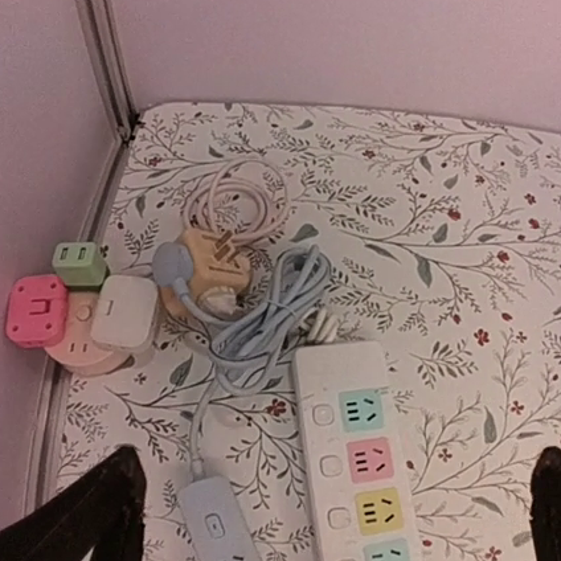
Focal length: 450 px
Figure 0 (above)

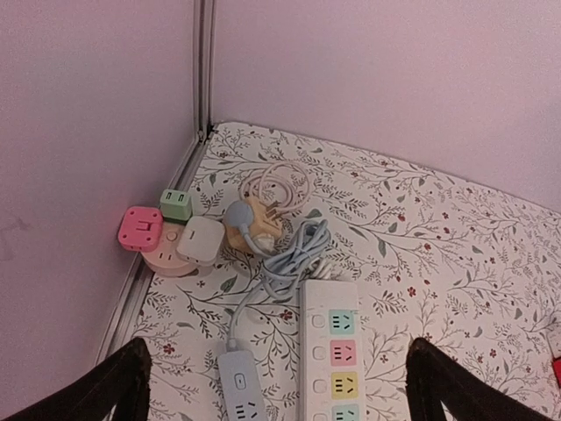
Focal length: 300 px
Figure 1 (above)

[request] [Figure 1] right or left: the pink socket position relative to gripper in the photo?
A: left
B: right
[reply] A: left
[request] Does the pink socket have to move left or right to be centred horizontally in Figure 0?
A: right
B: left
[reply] B: left
